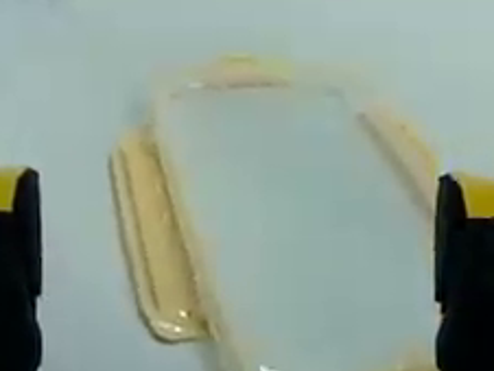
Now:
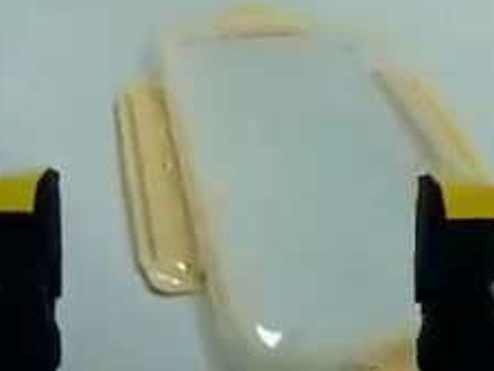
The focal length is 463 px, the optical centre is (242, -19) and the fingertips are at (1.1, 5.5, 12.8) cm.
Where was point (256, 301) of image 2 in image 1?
[256, 342]
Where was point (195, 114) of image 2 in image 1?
[189, 166]
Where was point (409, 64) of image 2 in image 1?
[394, 106]
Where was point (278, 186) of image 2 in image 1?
[273, 233]
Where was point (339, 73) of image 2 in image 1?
[326, 119]
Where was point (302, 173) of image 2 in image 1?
[295, 220]
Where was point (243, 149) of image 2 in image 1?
[237, 199]
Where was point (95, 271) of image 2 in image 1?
[97, 318]
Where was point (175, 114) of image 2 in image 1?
[170, 168]
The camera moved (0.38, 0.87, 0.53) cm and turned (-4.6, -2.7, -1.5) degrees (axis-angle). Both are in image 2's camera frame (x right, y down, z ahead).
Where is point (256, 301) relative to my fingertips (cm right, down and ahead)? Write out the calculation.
In image 1: (256, 342)
Lens distortion: too large to triangulate
Depth ≈ 14.0 cm
Right of the camera ≈ 0.5 cm
Down from the camera ≈ 11.8 cm
From the fingertips = (right, down, depth) - fingertips = (0.5, 11.8, 14.0) - (1.1, 5.5, 12.8) = (-0.6, 6.3, 1.2) cm
Between the fingers? no
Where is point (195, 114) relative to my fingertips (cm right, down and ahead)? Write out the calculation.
In image 1: (189, 166)
Lens distortion: too large to triangulate
Depth ≈ 22.1 cm
Right of the camera ≈ -2.3 cm
Down from the camera ≈ 6.6 cm
From the fingertips = (right, down, depth) - fingertips = (-2.3, 6.6, 22.1) - (1.1, 5.5, 12.8) = (-3.4, 1.1, 9.3) cm
Between the fingers? no
